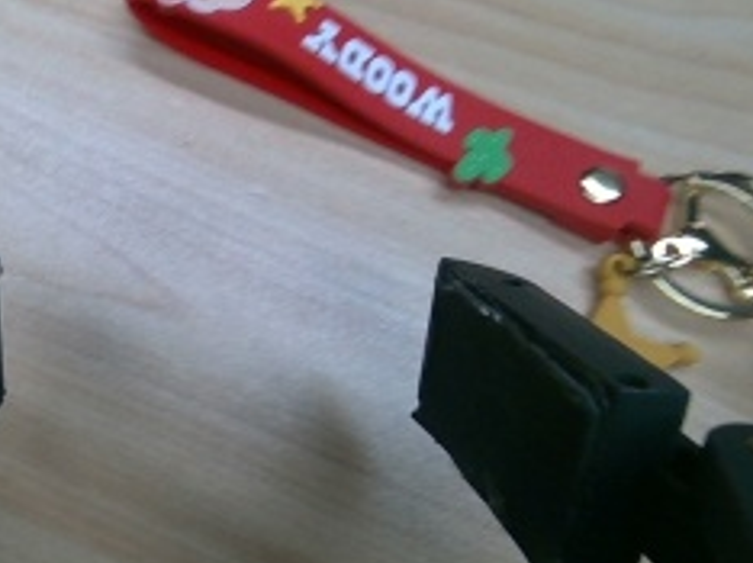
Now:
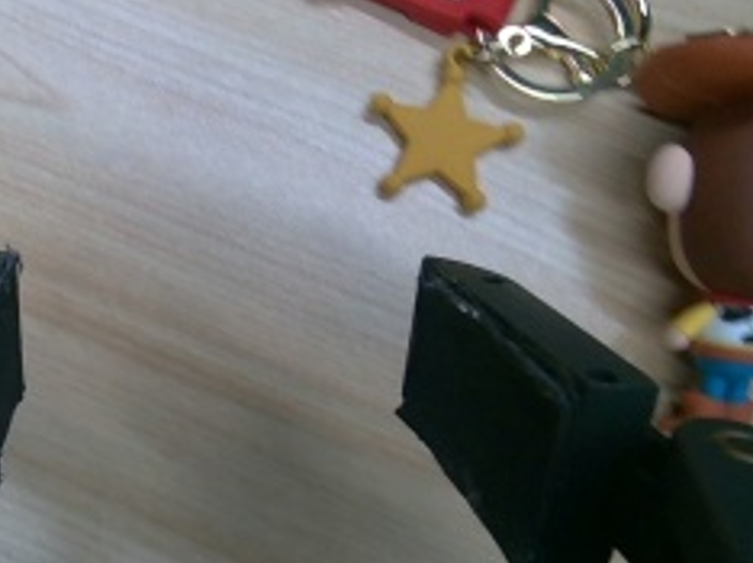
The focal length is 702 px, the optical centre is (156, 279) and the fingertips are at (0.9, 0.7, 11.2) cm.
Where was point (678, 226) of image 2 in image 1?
out of view
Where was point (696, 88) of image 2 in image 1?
out of view
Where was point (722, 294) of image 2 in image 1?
out of view
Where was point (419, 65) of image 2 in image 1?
[570, 275]
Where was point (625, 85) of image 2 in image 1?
out of view
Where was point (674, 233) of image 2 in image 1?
out of view
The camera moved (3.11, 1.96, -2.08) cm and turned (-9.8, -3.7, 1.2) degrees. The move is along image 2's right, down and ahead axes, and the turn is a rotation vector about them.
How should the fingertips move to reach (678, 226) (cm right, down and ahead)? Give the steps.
In image 1: out of view, so can't triangulate
Estimated depth ~ 12.4 cm
Right of the camera = (x - centre x) * depth / focal length = (678 - 156) * 12.4 / 702 = 9.2 cm
Down from the camera = (y - centre y) * depth / focal length = (226 - 279) * 12.4 / 702 = -0.9 cm
Offset = (right, down, depth) - fingertips = (9.2, -0.9, 12.4) - (0.9, 0.7, 11.2) = (8.3, -1.6, 1.2) cm
Between the fingers? no
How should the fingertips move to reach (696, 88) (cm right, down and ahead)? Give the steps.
In image 1: out of view, so can't triangulate
Estimated depth ~ 12.3 cm
Right of the camera = (x - centre x) * depth / focal length = (696 - 156) * 12.3 / 702 = 9.5 cm
Down from the camera = (y - centre y) * depth / focal length = (88 - 279) * 12.3 / 702 = -3.3 cm
Offset = (right, down, depth) - fingertips = (9.5, -3.3, 12.3) - (0.9, 0.7, 11.2) = (8.6, -4.0, 1.1) cm
Between the fingers? no
